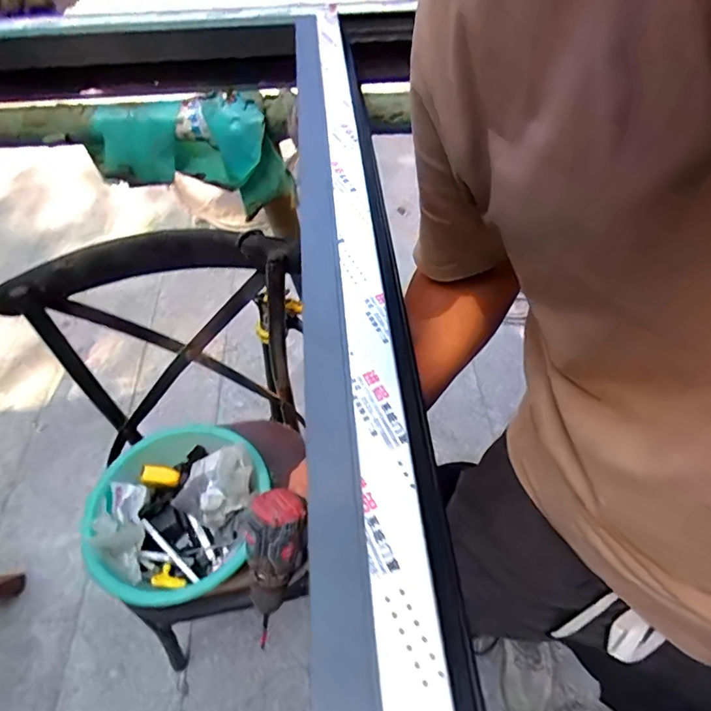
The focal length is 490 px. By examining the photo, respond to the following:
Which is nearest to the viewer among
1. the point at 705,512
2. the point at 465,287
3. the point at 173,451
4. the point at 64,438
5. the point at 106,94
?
the point at 705,512

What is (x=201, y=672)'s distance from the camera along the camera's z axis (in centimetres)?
122.3

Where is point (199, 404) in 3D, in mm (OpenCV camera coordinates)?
(-556, 176, 1757)

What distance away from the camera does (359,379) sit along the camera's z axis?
0.267m

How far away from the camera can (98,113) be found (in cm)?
67.3

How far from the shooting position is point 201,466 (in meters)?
0.905

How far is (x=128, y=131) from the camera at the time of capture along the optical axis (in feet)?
2.111

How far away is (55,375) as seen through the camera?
6.320 ft

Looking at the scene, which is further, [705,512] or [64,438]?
[64,438]

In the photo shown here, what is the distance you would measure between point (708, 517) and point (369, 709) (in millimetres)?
201

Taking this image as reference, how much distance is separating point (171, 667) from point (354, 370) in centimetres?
131.6

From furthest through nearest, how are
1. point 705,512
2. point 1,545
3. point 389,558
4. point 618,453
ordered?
point 1,545, point 618,453, point 705,512, point 389,558

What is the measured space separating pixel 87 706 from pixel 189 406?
860mm

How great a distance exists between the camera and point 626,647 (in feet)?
1.654

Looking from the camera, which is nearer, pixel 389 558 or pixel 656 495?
pixel 389 558

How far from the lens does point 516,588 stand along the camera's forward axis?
54.9 cm

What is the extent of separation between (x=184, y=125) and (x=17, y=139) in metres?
0.298

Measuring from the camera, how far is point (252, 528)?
0.503 metres

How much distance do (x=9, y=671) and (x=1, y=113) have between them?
1.316m

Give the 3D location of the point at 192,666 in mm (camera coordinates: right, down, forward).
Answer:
(-407, 779, 1228)

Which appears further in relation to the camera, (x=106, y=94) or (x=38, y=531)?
(x=38, y=531)

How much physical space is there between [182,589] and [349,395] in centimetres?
70.3

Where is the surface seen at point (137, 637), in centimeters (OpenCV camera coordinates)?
(-57.1, 74.0, 128.9)
